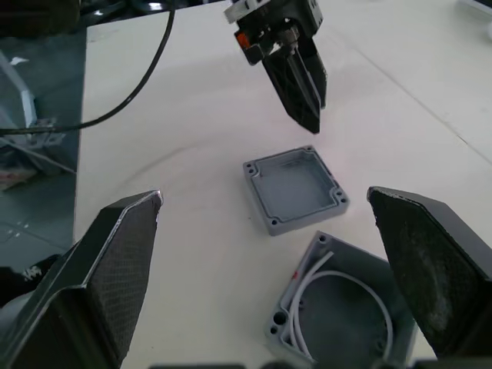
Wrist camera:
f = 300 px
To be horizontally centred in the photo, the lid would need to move left.
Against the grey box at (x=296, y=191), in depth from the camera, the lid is closer.
